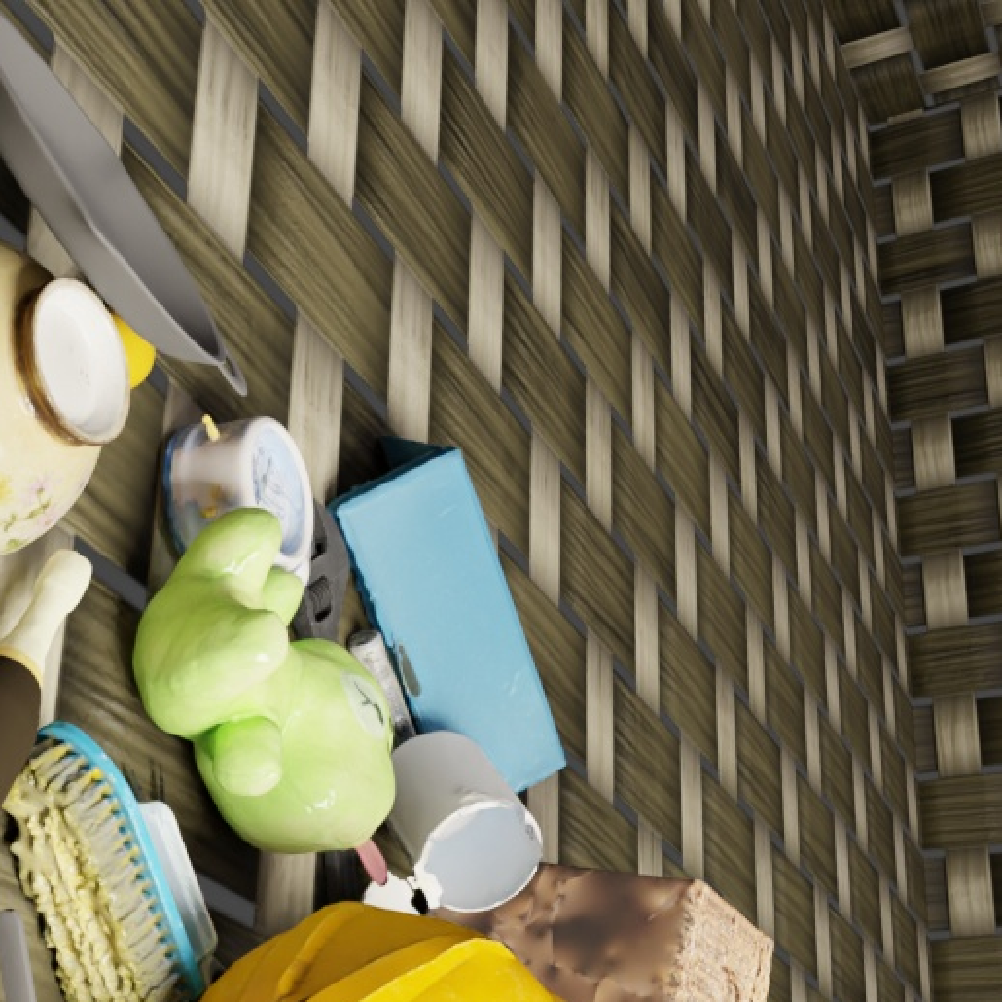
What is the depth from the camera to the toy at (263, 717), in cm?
89.0
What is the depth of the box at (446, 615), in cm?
115.2
